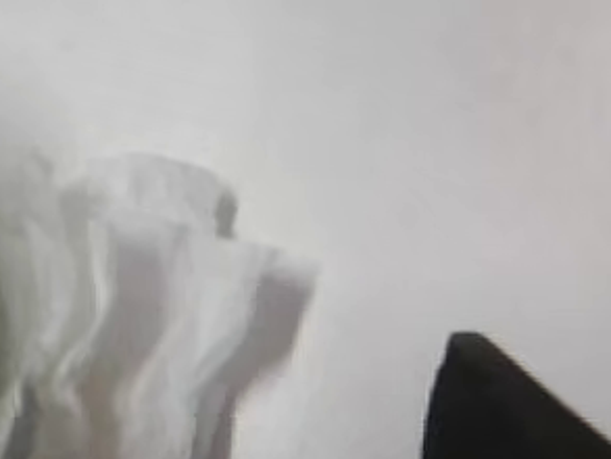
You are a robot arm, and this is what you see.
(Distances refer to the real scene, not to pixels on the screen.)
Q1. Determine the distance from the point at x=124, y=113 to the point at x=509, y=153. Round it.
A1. 2 inches

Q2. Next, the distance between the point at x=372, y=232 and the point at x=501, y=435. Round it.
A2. 2 inches

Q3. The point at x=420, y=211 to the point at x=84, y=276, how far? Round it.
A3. 2 inches

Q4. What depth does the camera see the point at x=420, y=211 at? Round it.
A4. 6 inches

